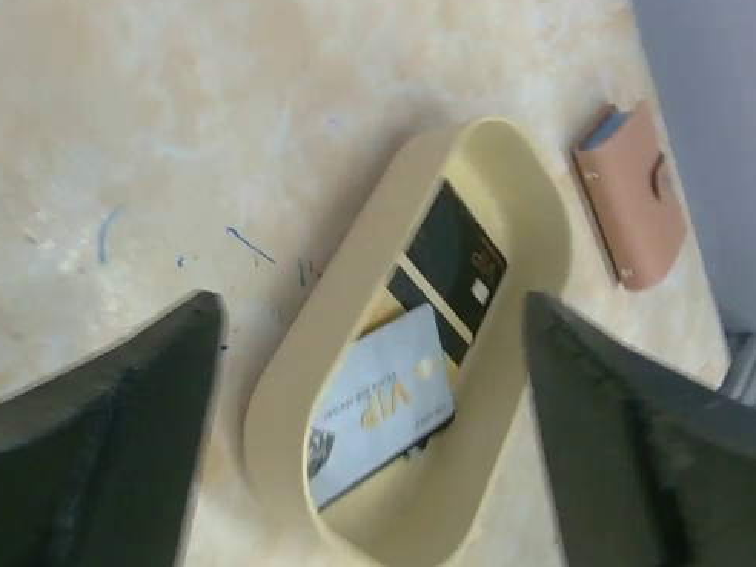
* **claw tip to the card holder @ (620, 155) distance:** 30.3 cm
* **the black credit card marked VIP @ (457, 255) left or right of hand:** Right
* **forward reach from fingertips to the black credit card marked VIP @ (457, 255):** 11.1 cm
